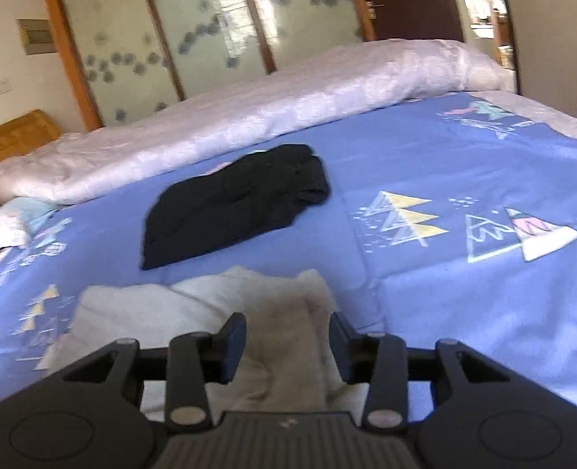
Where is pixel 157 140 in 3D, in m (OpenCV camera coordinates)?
(-0.439, -0.318, 1.031)

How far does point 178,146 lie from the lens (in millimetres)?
879

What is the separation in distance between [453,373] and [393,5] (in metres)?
2.678

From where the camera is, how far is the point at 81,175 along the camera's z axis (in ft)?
3.168

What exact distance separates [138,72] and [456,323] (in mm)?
2390

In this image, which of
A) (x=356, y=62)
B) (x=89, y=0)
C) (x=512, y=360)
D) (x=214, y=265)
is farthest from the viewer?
(x=89, y=0)

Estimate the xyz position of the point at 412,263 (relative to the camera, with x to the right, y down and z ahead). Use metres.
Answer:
(0.128, 0.029, 0.326)

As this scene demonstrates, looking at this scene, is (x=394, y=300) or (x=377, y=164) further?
(x=377, y=164)

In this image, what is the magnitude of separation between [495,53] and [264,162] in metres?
2.997

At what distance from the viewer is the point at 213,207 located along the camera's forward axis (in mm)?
495

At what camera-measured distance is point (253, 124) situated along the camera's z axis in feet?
2.784

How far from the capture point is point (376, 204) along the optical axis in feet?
1.475

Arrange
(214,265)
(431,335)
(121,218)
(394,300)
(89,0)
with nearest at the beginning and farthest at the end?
1. (431,335)
2. (394,300)
3. (214,265)
4. (121,218)
5. (89,0)

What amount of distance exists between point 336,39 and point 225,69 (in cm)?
76.7

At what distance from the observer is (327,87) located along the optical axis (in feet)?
2.781

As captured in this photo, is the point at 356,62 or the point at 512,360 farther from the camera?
the point at 356,62

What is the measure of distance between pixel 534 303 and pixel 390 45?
3.640 feet

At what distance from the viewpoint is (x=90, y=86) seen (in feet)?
6.344

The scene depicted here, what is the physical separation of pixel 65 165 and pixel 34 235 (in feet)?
1.249

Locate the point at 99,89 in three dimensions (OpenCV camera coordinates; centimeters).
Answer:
(-135.4, -105.2, 195.7)

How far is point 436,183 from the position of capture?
454 millimetres

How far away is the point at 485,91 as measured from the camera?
0.798m
